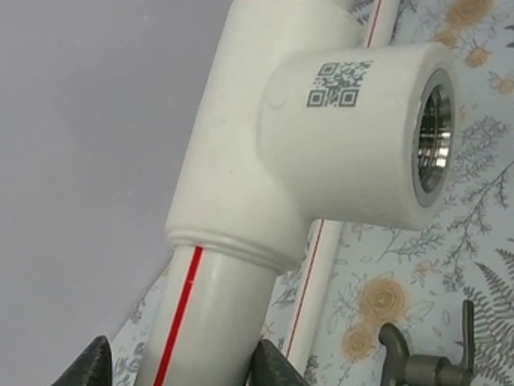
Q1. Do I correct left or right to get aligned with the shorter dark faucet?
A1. right

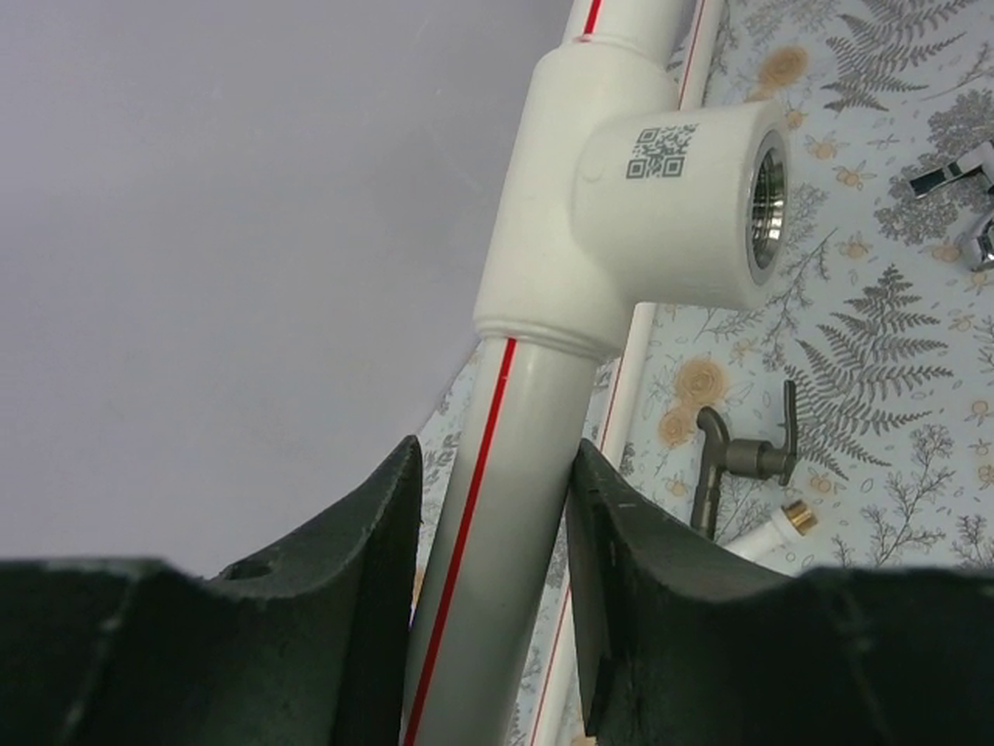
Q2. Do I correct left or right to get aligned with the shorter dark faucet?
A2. right

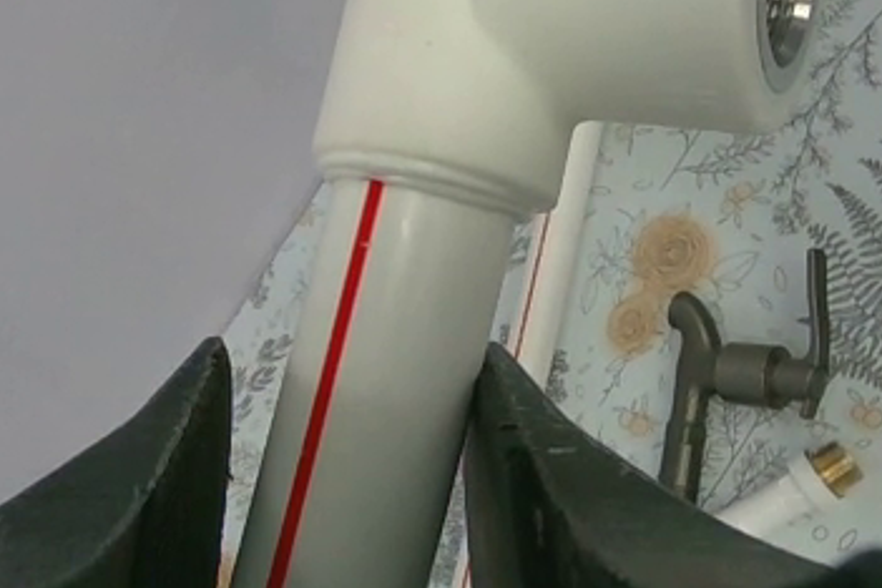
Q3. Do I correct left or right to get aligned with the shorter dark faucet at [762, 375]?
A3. right

